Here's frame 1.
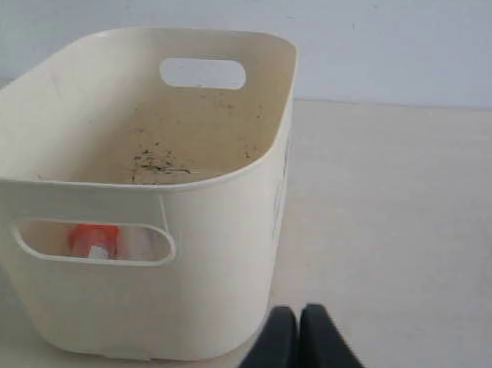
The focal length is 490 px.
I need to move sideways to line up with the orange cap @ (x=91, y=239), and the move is 16.3cm to the left.
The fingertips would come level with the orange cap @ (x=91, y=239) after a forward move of 26.1cm.
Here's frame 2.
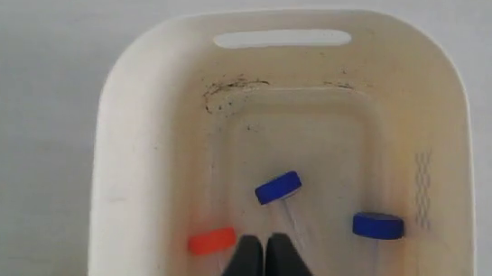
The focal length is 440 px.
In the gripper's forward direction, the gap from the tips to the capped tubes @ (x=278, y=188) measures 19.2cm.
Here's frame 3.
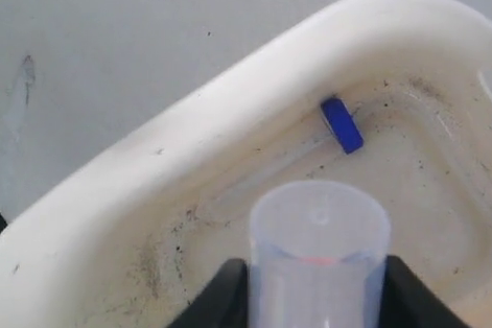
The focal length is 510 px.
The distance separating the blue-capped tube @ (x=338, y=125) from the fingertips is 20.0cm.
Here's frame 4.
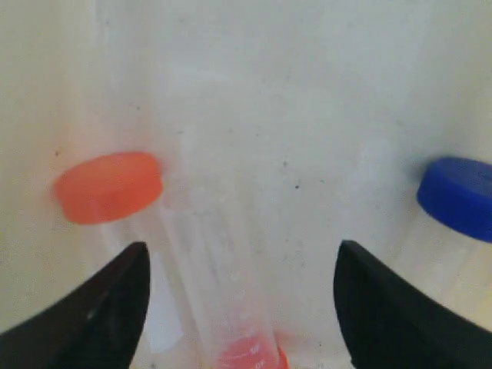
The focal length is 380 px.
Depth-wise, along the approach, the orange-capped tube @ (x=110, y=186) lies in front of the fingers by 1.6cm.
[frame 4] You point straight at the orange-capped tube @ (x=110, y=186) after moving 4.4cm to the left and 2.2cm up.
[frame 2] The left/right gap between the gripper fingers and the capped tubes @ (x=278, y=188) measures 1.1cm to the right.
